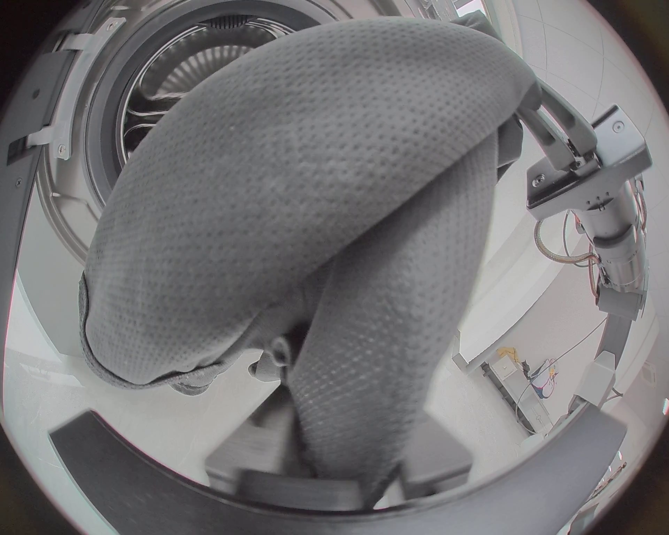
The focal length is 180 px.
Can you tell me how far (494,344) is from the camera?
3.970 feet

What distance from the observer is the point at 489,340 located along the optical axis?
1.26 metres

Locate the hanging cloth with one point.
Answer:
(314,210)

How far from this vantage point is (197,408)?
26.0 centimetres

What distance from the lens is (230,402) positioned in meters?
0.32

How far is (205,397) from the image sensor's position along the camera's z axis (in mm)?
290

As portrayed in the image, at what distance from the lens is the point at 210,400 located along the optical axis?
29.3cm
